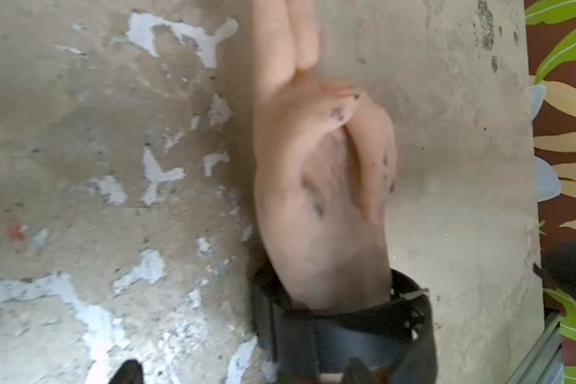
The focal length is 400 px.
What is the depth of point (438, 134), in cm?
35.7
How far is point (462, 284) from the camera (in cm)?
37.9
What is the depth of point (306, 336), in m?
0.161
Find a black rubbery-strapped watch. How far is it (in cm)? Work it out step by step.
Position in the image: (309, 342)
Endpoints: (252, 290), (435, 355)
Apparent size = sqrt((435 - 252)^2 + (355 - 290)^2) = 194 px
Real size ≈ 8.2 cm
Depth = focal length * real size / apparent size = 400 * 8.2 / 194 = 16.9 cm
